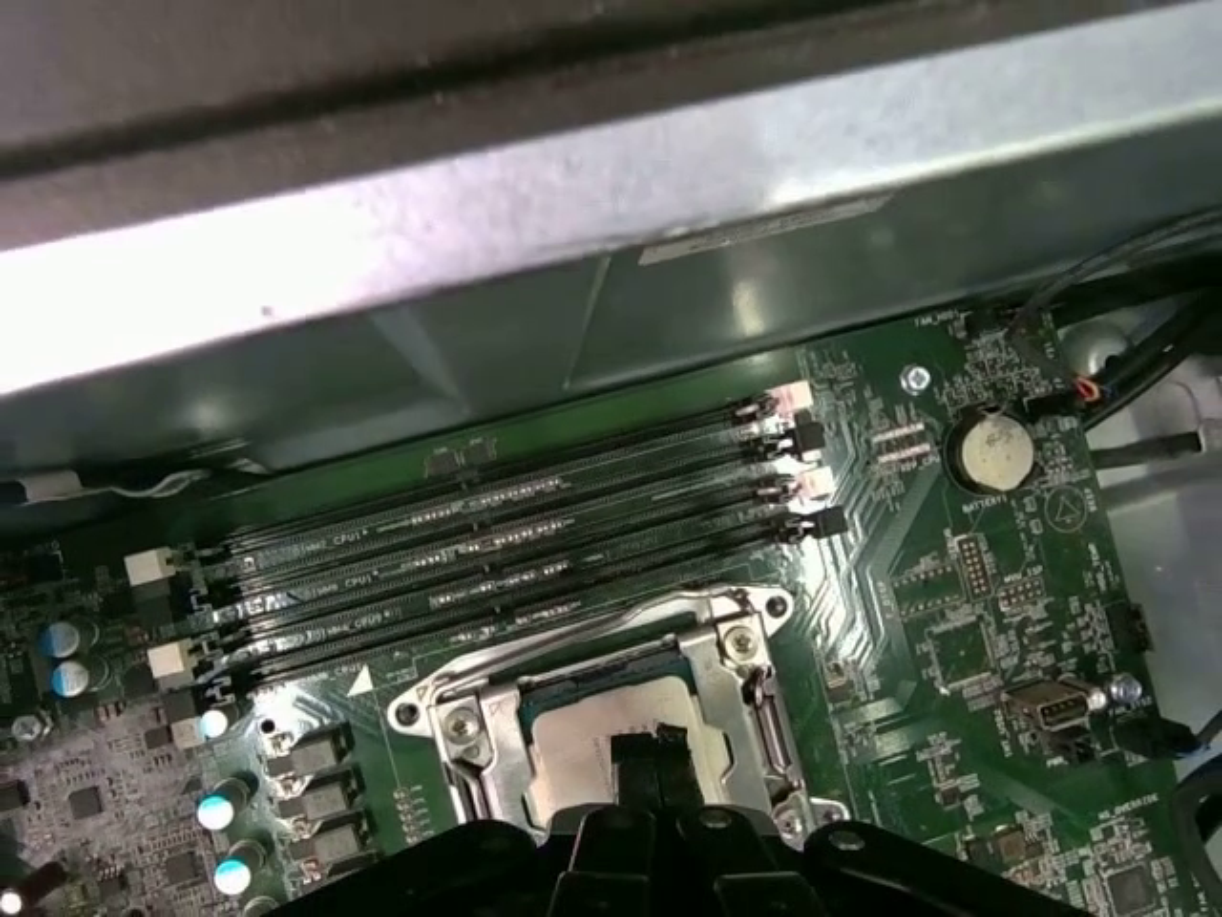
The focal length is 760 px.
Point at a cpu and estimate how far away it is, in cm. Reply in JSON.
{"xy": [569, 751], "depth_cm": 17.8}
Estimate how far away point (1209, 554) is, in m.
0.221
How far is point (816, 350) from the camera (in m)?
0.196
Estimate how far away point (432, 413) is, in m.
0.167
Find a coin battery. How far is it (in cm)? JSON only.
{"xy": [991, 453], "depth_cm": 19.4}
